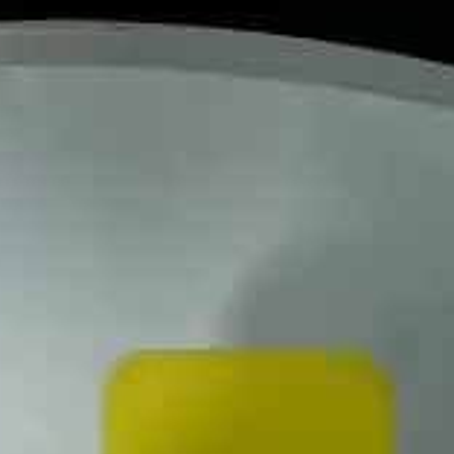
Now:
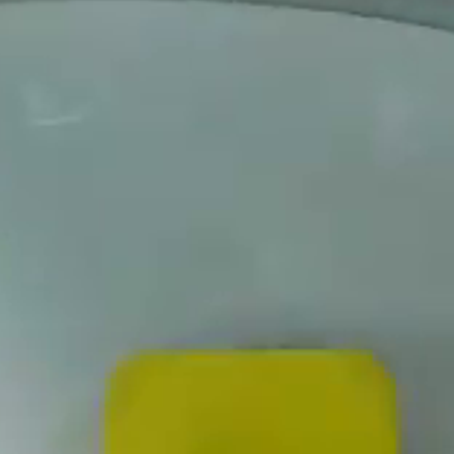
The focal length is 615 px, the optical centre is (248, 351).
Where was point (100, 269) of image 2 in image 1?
[148, 308]
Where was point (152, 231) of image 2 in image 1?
[188, 279]
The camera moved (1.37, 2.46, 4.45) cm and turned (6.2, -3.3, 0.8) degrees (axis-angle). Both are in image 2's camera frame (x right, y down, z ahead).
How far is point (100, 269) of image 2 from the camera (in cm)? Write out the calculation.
Same point in image 1: (148, 308)
Lens distortion: small
Without the rotation = (148, 308) rotated by (-6.2, 3.3, -0.8) degrees = (184, 376)
Disparity in y = 376 - 269 = 107 px
Pixels from centre = 376 - 351 = 25 px
Depth = (focal length * move down - pixels from centre * move ahead) / disparity = (615 * 2.46 - 25 * 4.45) / 107 = (1512.9 - 111.25) / 107 = 1401.65 / 107 = 13.1 cm
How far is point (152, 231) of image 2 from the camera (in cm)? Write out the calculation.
Same point in image 1: (188, 279)
Lens distortion: small
Without the rotation = (188, 279) rotated by (-6.2, 3.3, -0.8) degrees = (223, 347)
Disparity in y = 347 - 231 = 116 px
Pixels from centre = 347 - 351 = -4 px
Depth = (focal length * move down - pixels from centre * move ahead) / disparity = (615 * 2.46 - (-4) * 4.45) / 116 = (1512.9 - (-17.8)) / 116 = 1530.7 / 116 = 13.2 cm
